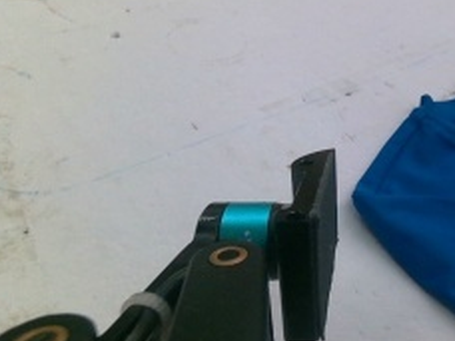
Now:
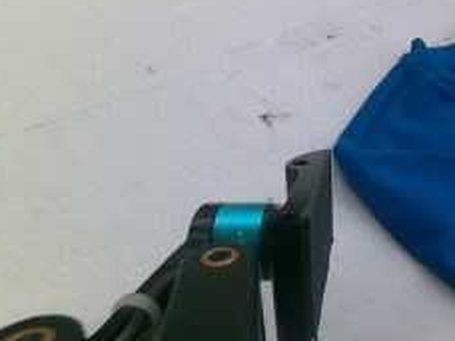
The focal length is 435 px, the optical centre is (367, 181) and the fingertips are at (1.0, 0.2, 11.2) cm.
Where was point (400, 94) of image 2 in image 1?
[411, 145]
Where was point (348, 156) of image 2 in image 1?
[365, 201]
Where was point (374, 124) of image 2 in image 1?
[388, 172]
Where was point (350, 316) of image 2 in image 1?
[367, 340]
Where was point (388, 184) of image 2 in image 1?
[400, 225]
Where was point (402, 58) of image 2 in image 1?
[412, 112]
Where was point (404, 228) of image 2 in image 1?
[415, 264]
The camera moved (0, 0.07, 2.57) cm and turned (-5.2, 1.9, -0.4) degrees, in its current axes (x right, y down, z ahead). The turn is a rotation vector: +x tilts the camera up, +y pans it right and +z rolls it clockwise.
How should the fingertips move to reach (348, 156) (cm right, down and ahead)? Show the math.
Match in image 1: (365, 201)
Lens distortion: small
With the camera's turn undone = (365, 201) rotated by (5.2, -1.9, 0.4) degrees = (351, 161)
Shift in y = 161 - 156 = 5 px, too small to triangulate
Depth ≈ 17.9 cm
Right of the camera = (x - centre x) × depth / focal length = (348 - 367) × 17.9 / 435 = -0.8 cm
Down from the camera = (y - centre y) × depth / focal length = (156 - 181) × 17.9 / 435 = -1.0 cm
Offset = (right, down, depth) - fingertips = (-0.8, -1.0, 17.9) - (1.0, 0.2, 11.2) = (-1.8, -1.2, 6.7) cm
Is that point where the fingertips would close? no
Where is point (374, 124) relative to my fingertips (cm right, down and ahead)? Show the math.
Match in image 1: (388, 172)
Lens distortion: small
With the camera's turn undone = (388, 172) rotated by (5.2, -1.9, 0.4) degrees = (374, 132)
Shift in y = 132 - 124 = 8 px, too small to triangulate
Depth ≈ 20.1 cm
Right of the camera = (x - centre x) × depth / focal length = (374 - 367) × 20.1 / 435 = 0.3 cm
Down from the camera = (y - centre y) × depth / focal length = (124 - 181) × 20.1 / 435 = -2.6 cm
Offset = (right, down, depth) - fingertips = (0.3, -2.6, 20.1) - (1.0, 0.2, 11.2) = (-0.7, -2.8, 8.9) cm
Is that point where the fingertips would close? no
